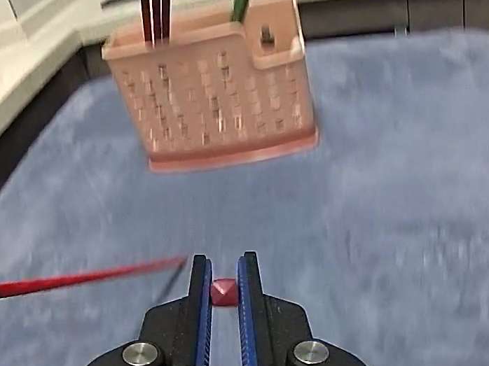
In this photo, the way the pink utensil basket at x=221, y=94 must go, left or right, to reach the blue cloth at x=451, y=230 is right.
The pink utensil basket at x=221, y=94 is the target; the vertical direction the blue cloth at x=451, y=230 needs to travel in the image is up.
